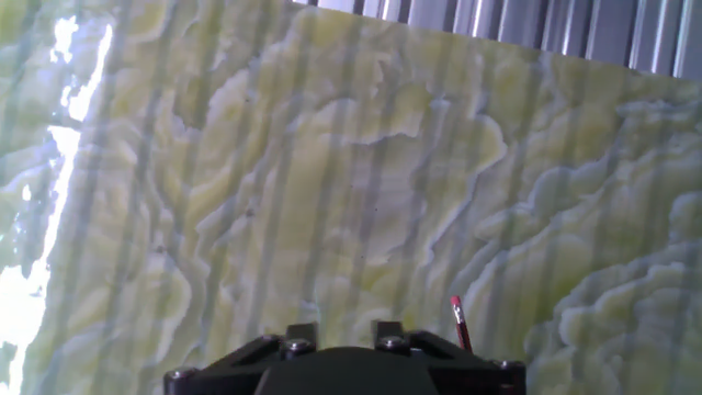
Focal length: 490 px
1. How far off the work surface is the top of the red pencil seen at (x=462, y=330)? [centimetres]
4.7
